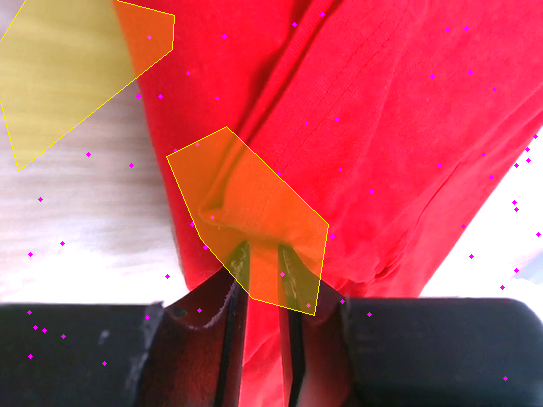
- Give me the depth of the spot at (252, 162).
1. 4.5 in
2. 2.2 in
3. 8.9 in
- 1. 4.5 in
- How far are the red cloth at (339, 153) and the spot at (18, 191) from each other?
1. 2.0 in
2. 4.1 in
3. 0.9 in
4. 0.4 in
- 2. 4.1 in
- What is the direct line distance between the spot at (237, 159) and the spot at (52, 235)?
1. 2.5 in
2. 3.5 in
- 1. 2.5 in
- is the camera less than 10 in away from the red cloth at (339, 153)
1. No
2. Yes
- 2. Yes
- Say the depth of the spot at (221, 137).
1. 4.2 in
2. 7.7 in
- 1. 4.2 in
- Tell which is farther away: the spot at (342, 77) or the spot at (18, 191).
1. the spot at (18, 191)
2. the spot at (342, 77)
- 2. the spot at (342, 77)
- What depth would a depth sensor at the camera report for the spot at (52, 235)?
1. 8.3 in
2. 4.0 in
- 2. 4.0 in
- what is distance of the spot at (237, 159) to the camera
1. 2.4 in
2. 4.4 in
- 2. 4.4 in
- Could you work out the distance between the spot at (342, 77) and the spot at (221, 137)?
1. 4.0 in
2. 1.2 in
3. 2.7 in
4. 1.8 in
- 4. 1.8 in
